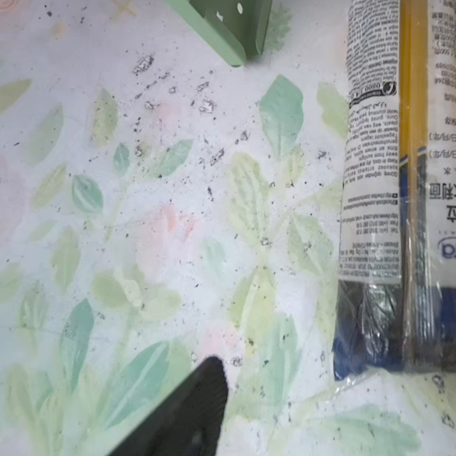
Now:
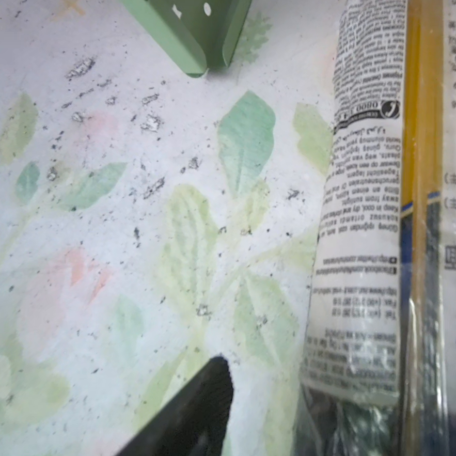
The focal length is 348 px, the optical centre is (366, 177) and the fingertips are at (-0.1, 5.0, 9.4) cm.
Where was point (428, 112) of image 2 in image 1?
[417, 89]
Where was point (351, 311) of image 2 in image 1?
[369, 230]
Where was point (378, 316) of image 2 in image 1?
[386, 231]
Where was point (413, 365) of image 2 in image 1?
[409, 260]
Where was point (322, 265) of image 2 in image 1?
[347, 203]
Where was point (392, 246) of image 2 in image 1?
[394, 186]
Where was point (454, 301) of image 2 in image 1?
[436, 218]
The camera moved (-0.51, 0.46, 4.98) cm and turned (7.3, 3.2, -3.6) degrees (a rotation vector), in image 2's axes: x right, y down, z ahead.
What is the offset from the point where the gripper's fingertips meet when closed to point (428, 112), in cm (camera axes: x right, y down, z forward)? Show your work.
Same point in image 1: (417, 89)
Lens distortion: small
Without the rotation = (417, 89) rotated by (-7.3, -3.2, 3.6) degrees = (400, 138)
Shift in x = 400 - 428 = -28 px
Pixels from centre = 400 - 366 = 34 px
Depth = (focal length · move right - pixels from centre · move ahead) / shift = (348 · (-0.51) - 34 · 4.98) / (-28) = (-177.48 - 169.32) / (-28) = -346.8 / (-28) = 12.4 cm
Right of the camera = (x - centre x) · depth / focal length = (428 - 366) · 12.4 / 348 = 2.2 cm
Down from the camera = (y - centre y) · depth / focal length = (112 - 177) · 12.4 / 348 = -2.3 cm
Offset = (right, down, depth) - fingertips = (2.2, -2.3, 12.4) - (-0.1, 5.0, 9.4) = (2.3, -7.3, 3.0) cm
Between the fingers? no
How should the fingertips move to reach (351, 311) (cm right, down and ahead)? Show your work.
Same point in image 1: (369, 230)
Lens distortion: small, but non-square pixels can throw off triangulation
Estimated depth ≈ 10.5 cm
Right of the camera ≈ -0.4 cm
Down from the camera ≈ 3.8 cm
Offset = (right, down, depth) - fingertips = (-0.4, 3.8, 10.5) - (-0.1, 5.0, 9.4) = (-0.3, -1.2, 1.1) cm
Between the fingers? no
